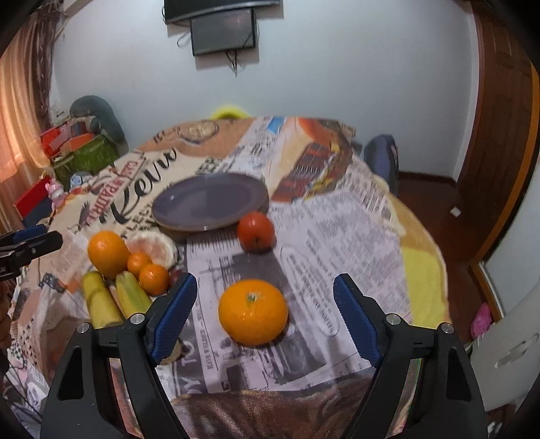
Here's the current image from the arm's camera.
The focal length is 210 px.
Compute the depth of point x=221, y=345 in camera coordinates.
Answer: around 171 mm
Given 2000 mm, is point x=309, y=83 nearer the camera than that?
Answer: yes
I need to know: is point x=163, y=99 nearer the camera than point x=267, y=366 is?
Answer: no
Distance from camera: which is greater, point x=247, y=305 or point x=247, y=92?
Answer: point x=247, y=92
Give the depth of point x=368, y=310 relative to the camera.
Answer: around 74 mm
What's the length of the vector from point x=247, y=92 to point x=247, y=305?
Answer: around 1347 mm
